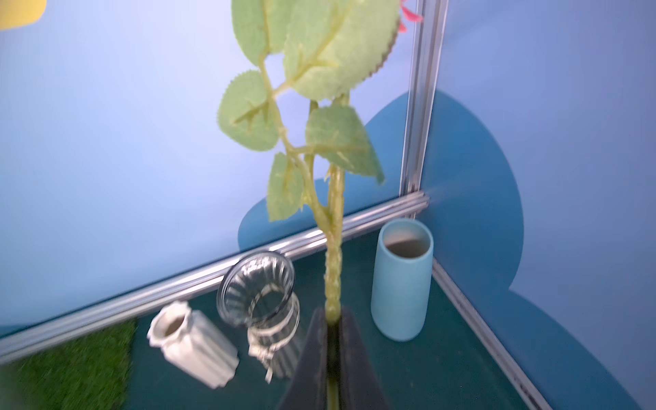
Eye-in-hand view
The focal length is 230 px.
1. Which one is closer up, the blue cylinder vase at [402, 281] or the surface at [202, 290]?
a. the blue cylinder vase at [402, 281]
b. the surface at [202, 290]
a. the blue cylinder vase at [402, 281]
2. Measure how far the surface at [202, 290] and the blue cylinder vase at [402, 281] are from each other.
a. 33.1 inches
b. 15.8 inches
b. 15.8 inches
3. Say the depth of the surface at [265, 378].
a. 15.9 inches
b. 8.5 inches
a. 15.9 inches
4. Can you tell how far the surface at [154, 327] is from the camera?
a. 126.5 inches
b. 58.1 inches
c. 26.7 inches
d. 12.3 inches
d. 12.3 inches
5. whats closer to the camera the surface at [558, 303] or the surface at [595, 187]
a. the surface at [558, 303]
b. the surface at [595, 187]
b. the surface at [595, 187]
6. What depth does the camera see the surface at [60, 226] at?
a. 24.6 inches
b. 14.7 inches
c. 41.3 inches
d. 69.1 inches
b. 14.7 inches
